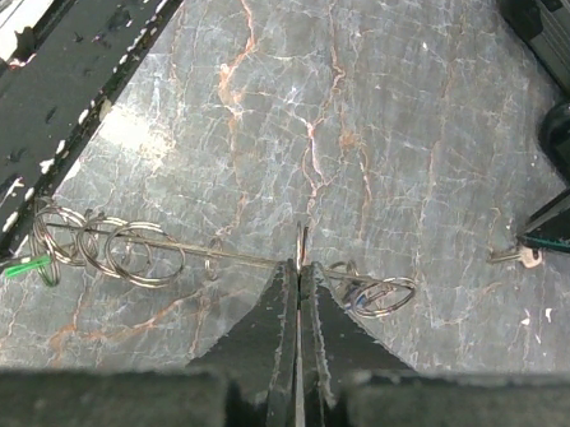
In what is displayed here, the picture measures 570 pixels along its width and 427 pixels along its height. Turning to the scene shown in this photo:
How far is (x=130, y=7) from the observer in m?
0.313

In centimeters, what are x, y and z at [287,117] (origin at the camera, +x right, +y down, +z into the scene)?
(0.2, -6.1, 34.9)

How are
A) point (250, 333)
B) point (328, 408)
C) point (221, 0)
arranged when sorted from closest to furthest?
point (328, 408)
point (250, 333)
point (221, 0)

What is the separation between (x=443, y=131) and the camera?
40.0cm

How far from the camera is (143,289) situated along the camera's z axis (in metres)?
0.306

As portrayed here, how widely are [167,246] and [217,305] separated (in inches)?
1.81

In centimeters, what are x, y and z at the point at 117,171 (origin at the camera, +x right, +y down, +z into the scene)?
(-9.2, -2.3, 30.4)

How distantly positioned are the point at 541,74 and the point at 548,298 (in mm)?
183

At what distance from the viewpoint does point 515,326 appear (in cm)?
41.4

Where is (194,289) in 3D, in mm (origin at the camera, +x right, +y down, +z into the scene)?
(-51, 43, 317)

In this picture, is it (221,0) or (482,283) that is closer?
(221,0)

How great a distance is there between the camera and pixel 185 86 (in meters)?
0.323

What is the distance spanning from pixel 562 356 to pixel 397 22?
289 millimetres

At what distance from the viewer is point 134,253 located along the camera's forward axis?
30.4 centimetres

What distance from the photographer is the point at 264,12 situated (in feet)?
1.139

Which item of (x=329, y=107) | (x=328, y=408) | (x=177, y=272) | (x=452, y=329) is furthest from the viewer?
(x=452, y=329)

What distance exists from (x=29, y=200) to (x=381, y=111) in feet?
0.748

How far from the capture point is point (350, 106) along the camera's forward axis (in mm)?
368

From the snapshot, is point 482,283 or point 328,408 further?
point 482,283

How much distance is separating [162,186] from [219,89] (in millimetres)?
69

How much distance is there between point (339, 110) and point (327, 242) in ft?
0.291

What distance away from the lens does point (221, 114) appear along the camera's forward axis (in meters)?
0.331

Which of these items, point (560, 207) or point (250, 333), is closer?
point (250, 333)
